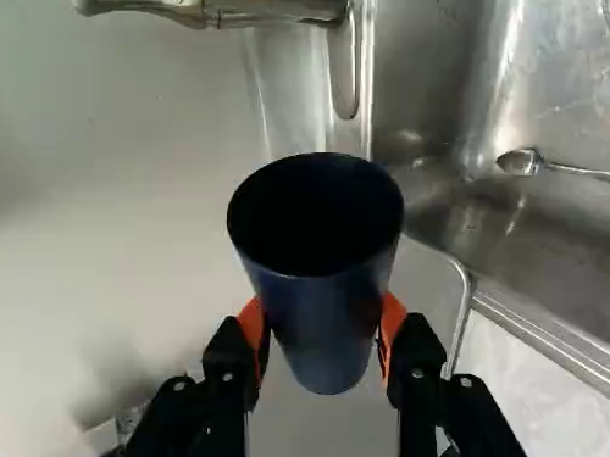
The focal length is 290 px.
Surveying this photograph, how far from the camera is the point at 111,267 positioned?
44.5cm

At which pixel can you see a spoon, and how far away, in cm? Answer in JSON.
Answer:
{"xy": [578, 172], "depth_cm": 36.8}

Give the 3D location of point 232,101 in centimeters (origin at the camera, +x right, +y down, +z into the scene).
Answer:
(-10.5, -18.3, 44.9)

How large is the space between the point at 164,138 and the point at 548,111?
0.521m

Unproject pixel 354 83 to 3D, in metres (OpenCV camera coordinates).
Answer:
(0.064, -0.184, 0.385)

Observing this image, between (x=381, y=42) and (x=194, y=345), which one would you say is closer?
(x=381, y=42)

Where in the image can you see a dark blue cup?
[330, 325]

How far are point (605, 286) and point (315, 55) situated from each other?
1.503ft

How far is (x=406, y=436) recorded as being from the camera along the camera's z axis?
3.67 inches

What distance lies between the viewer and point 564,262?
310mm

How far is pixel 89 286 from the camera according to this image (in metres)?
0.439

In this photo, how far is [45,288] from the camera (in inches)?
16.10

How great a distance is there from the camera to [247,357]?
5.02 inches

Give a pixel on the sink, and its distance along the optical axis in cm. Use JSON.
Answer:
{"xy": [578, 106], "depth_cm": 35.5}

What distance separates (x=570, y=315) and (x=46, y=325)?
64.5cm

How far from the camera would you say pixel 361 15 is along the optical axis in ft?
1.128

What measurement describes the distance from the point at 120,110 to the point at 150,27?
0.103 metres

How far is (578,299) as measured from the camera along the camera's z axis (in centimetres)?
26.3

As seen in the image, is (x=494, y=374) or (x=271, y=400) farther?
(x=271, y=400)

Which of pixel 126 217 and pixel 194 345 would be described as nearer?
pixel 126 217
